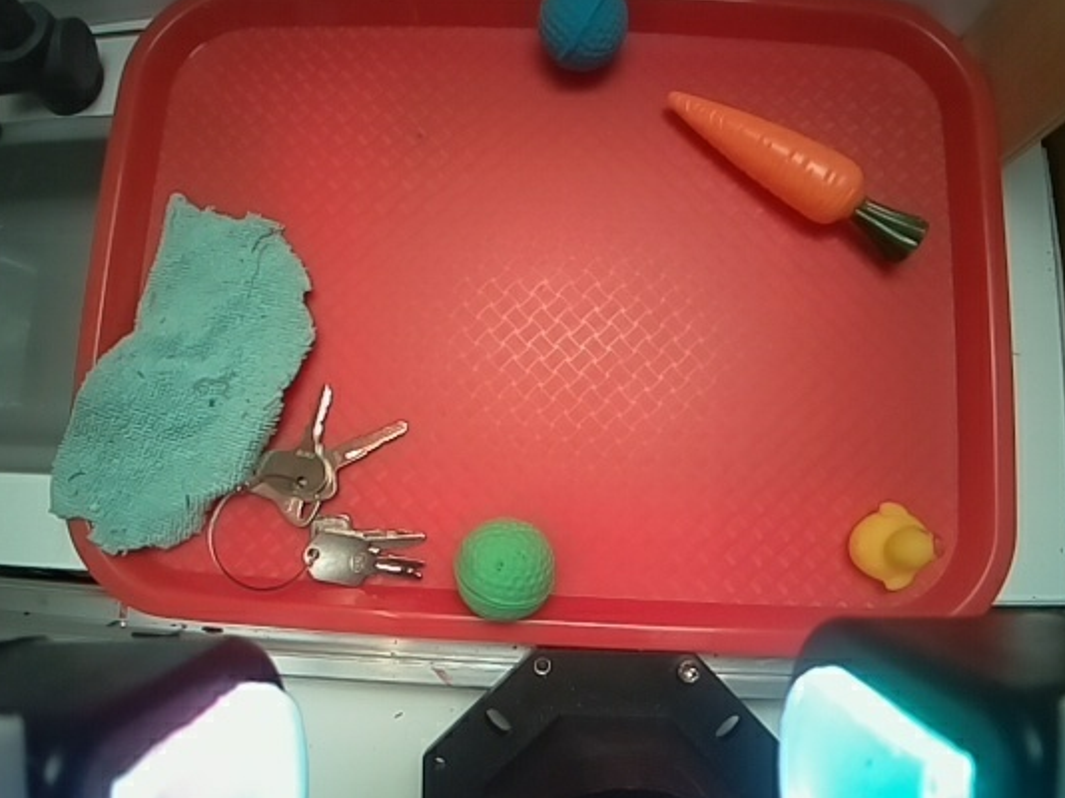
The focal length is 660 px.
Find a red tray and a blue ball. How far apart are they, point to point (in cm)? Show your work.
Red tray: pixel (549, 336), depth ~ 30.6 cm
Blue ball: pixel (583, 20), depth ~ 29.8 cm
Gap in the image plane ~ 14.8 cm
Depth gap = 30.6 - 29.8 = 0.8 cm
Distance = sqrt(gap in the image plane**2 + depth gap**2) = sqrt(14.8**2 + 0.8**2) = 14.8 cm
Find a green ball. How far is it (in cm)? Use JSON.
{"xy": [505, 567], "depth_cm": 26.9}
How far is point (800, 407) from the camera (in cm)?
30.3
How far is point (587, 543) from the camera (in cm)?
29.8
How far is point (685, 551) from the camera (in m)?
0.297
